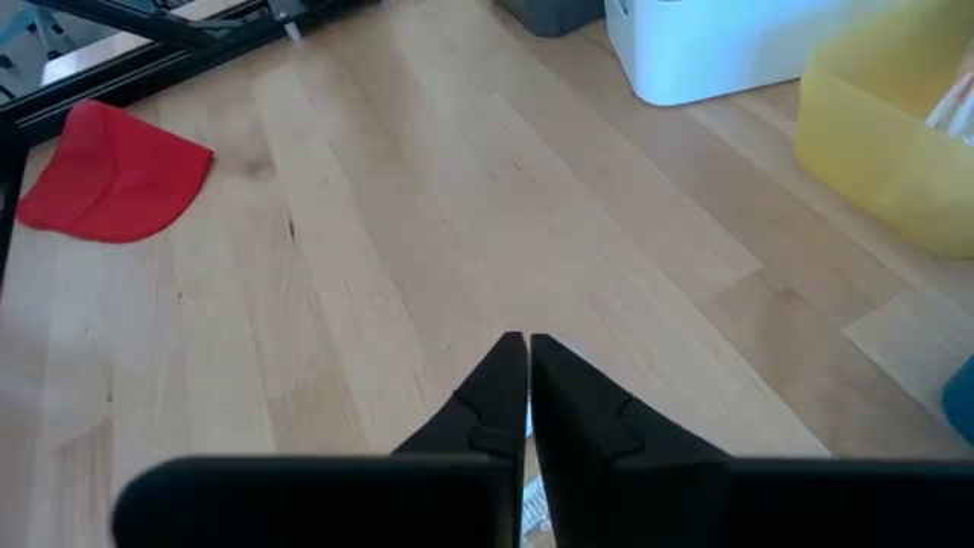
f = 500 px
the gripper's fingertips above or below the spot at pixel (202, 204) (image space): below
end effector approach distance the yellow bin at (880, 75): 9 inches
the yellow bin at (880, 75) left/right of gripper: right
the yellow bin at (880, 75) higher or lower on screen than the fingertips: higher
